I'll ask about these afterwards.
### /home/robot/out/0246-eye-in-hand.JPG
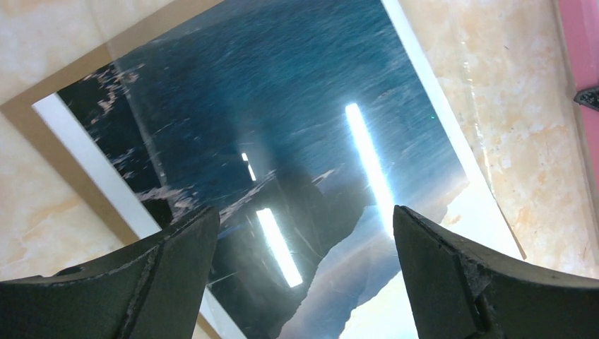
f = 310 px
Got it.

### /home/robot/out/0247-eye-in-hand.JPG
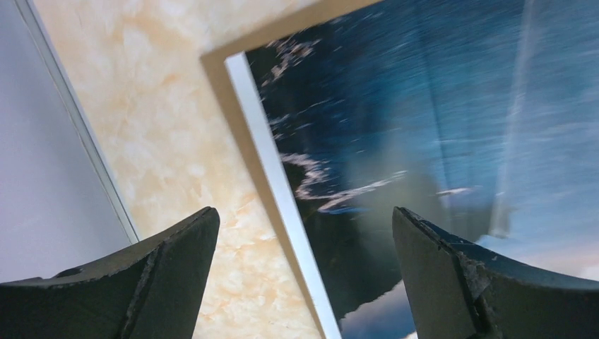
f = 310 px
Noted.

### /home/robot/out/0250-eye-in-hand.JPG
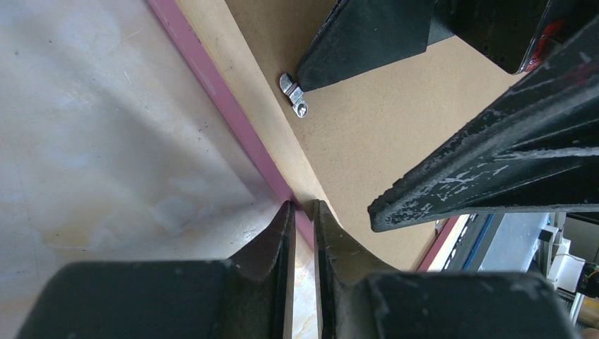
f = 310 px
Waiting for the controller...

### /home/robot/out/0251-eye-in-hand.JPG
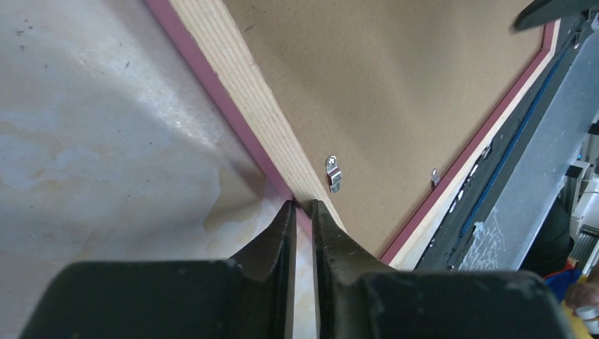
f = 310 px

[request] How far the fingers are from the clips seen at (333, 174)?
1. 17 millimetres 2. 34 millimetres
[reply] 2
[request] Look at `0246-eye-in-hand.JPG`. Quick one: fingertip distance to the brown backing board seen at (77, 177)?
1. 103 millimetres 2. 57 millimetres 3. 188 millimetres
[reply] 3
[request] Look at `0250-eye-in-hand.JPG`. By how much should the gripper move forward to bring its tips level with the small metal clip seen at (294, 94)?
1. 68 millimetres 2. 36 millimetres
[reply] 2
